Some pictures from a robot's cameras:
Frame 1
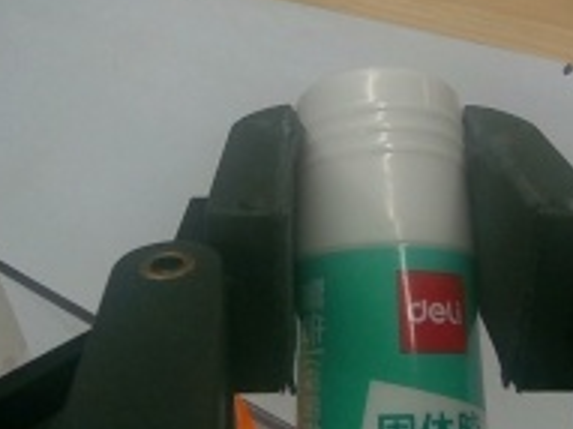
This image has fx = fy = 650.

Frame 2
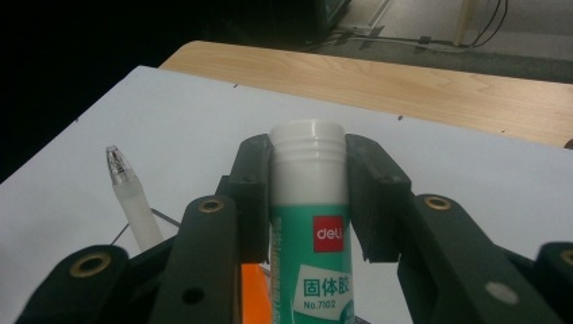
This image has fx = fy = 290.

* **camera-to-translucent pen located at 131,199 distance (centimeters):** 13
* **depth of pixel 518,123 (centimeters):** 27
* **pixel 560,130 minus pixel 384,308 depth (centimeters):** 7
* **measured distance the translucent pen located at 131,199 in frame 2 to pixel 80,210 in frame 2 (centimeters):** 22
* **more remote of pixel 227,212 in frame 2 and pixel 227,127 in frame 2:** pixel 227,127 in frame 2
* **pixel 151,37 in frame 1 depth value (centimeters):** 34
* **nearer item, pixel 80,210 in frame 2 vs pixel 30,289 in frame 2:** pixel 30,289 in frame 2
